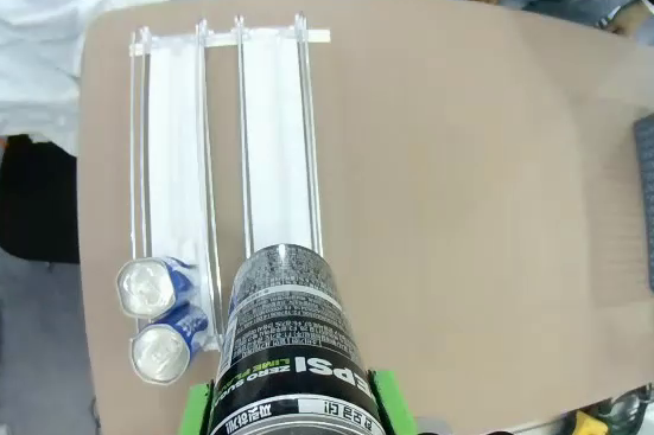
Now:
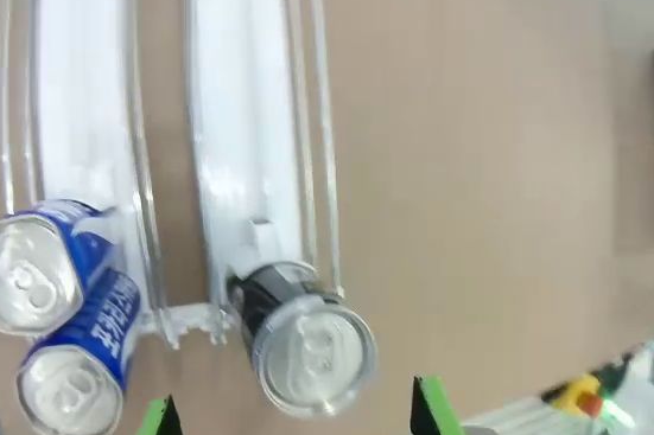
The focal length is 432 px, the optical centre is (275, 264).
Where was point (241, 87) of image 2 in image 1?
[275, 192]
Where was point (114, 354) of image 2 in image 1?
[188, 336]
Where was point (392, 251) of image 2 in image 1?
[381, 301]
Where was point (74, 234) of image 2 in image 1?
[173, 270]
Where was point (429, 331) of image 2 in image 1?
[413, 361]
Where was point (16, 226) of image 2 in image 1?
[142, 263]
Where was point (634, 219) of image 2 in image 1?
[611, 272]
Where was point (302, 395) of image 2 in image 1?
hidden
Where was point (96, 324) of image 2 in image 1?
[180, 321]
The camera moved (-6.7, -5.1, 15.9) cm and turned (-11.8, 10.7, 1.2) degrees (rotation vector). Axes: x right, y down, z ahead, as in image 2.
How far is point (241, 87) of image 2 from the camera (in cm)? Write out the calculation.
In image 1: (275, 192)
Lens distortion: too large to triangulate
Depth by eye ≈ 28.7 cm
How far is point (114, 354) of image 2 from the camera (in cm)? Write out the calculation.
In image 1: (188, 336)
Lens distortion: too large to triangulate
Depth by eye ≈ 18.5 cm
